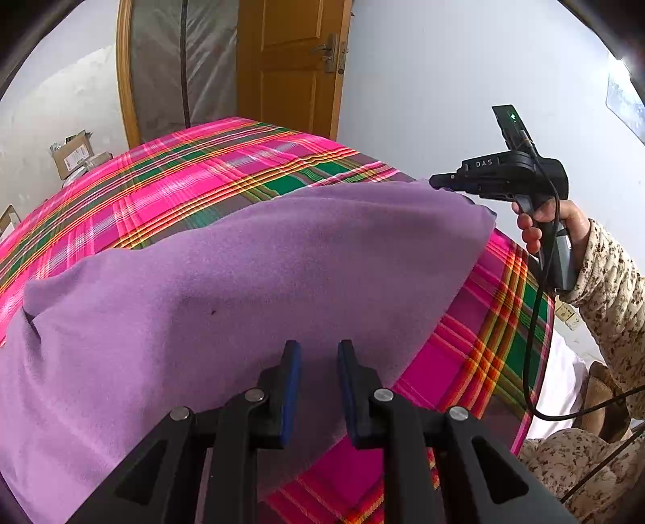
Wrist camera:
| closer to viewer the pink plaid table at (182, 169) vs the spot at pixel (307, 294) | The spot at pixel (307, 294) |
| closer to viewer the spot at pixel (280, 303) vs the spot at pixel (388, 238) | The spot at pixel (280, 303) |
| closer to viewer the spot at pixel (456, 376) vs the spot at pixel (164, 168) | The spot at pixel (456, 376) |
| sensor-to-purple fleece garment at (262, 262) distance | 6.0 in |
